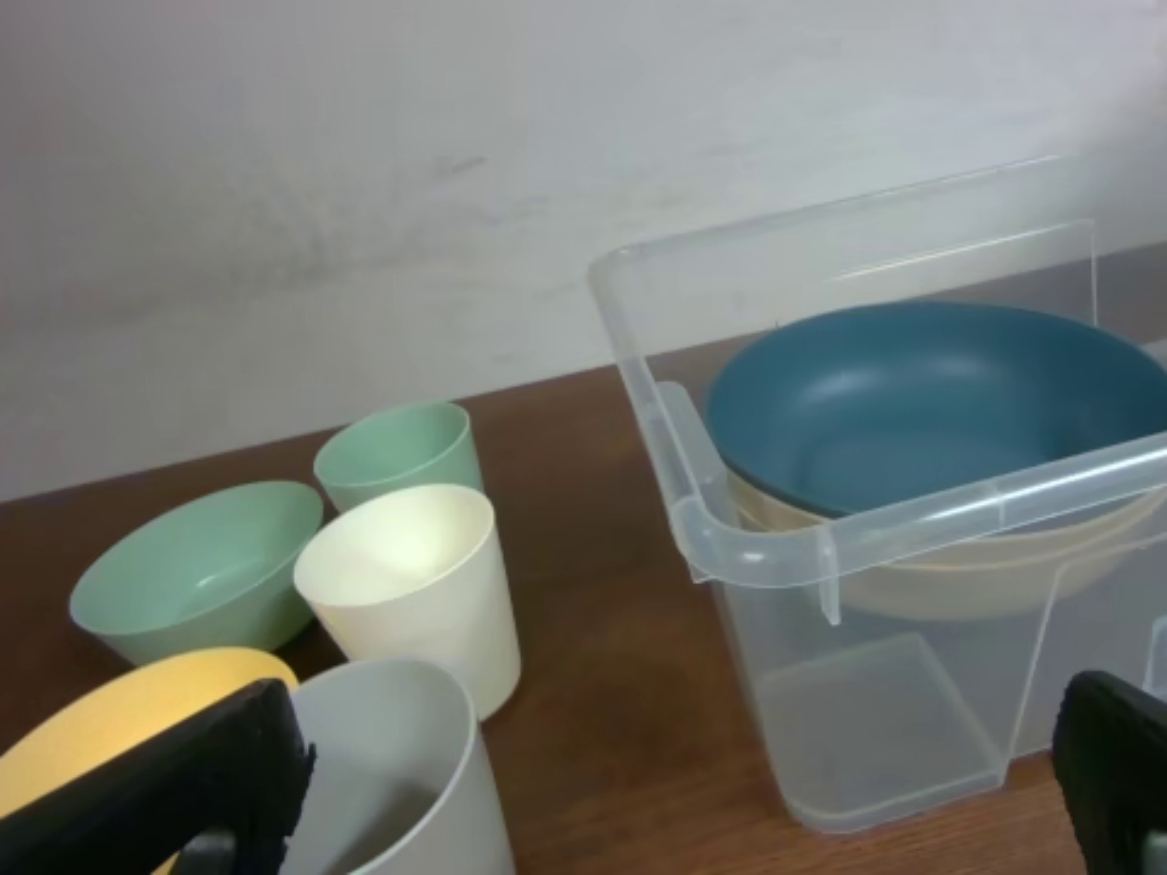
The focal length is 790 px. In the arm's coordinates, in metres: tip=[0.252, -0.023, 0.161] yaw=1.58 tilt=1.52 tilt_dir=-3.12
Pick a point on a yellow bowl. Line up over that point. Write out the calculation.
Yellow bowl: at (181, 684)
Spot straight below the gripper: below the image
Error right in the image ~ -0.228 m
Error up in the image ~ 0.159 m
Image right, in the arm's axes = (cos(yaw), sin(yaw)) = (cos(1.58), sin(1.58)) = (-0.009, 1.000)
Image up, in the arm's axes = (-sin(yaw), cos(yaw)) = (-1.000, -0.009)
Move = error right * image right + error up * image up = -0.228 * (-0.009, 1.000) + 0.159 * (-1.000, -0.009) = (-0.157, -0.229) m
New position = tip + move = (0.252, -0.023) + (-0.157, -0.229) = (0.095, -0.252) m
Distance to move = sqrt((-0.157)**2 + (-0.229)**2) = 0.278 m
Already lined up (within 0.02 m)? 0.278 >= 0.02, so no
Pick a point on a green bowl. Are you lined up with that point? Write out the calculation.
Green bowl: at (185, 591)
Spot straight below the gripper: below the image
Error right in the image ~ -0.309 m
Error up in the image ~ 0.270 m
Image right, in the arm's axes = (cos(yaw), sin(yaw)) = (cos(1.58), sin(1.58)) = (-0.009, 1.000)
Image up, in the arm's axes = (-sin(yaw), cos(yaw)) = (-1.000, -0.009)
Move = error right * image right + error up * image up = -0.309 * (-0.009, 1.000) + 0.270 * (-1.000, -0.009) = (-0.267, -0.311) m
New position = tip + move = (0.252, -0.023) + (-0.267, -0.311) = (-0.015, -0.334) m
Distance to move = sqrt((-0.267)**2 + (-0.311)**2) = 0.410 m
Lined up (within 0.02 m)? 0.410 >= 0.02, so no
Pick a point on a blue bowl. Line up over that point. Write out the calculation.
Blue bowl: at (888, 402)
Spot straight below the gripper: below the image
Error right in the image ~ 0.089 m
Error up in the image ~ 0.320 m
Image right, in the arm's axes = (cos(yaw), sin(yaw)) = (cos(1.58), sin(1.58)) = (-0.009, 1.000)
Image up, in the arm's axes = (-sin(yaw), cos(yaw)) = (-1.000, -0.009)
Move = error right * image right + error up * image up = 0.089 * (-0.009, 1.000) + 0.320 * (-1.000, -0.009) = (-0.321, 0.086) m
New position = tip + move = (0.252, -0.023) + (-0.321, 0.086) = (-0.069, 0.063) m
Distance to move = sqrt((-0.321)**2 + 0.086**2) = 0.332 m
Already lined up (within 0.02 m)? 0.332 >= 0.02, so no
